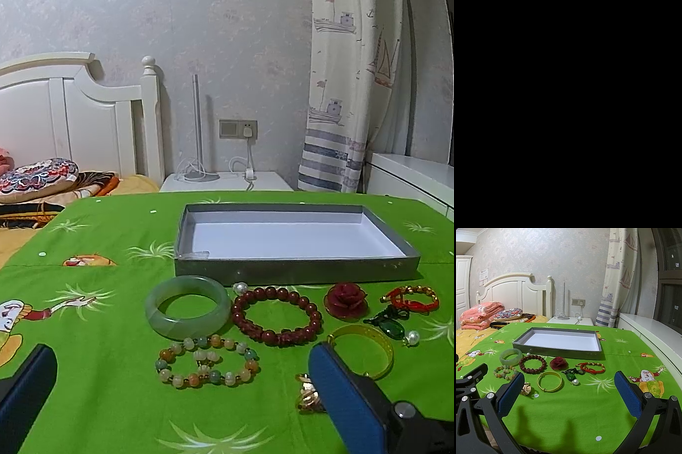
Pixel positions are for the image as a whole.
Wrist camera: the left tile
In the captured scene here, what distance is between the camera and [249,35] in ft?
3.970

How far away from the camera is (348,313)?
0.268 m

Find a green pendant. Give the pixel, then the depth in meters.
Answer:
(390,324), 0.251 meters

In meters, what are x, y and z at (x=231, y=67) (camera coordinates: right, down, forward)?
(0.041, -0.729, 1.263)

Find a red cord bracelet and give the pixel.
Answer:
(411, 298)

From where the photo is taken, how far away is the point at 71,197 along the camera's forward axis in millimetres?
987

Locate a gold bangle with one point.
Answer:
(365,347)

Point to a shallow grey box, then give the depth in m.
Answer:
(298, 268), 0.309 m

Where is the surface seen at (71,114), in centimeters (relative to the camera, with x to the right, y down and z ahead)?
(-70.8, -55.5, 124.1)

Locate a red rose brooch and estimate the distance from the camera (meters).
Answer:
(348, 299), 0.270 meters

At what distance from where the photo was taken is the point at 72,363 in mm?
208

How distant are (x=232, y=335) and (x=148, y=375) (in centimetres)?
7.9

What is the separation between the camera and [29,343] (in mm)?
221

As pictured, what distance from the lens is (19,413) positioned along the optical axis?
0.063 m

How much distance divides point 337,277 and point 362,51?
0.784 metres

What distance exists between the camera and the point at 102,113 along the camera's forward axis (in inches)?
49.52

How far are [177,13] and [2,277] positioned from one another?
1.342 m

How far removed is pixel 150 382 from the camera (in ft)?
0.653

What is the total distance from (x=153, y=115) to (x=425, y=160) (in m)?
1.128

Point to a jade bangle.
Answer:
(188, 311)

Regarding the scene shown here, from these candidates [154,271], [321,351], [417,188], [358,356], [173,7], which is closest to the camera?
[321,351]

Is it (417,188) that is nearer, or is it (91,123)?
(417,188)
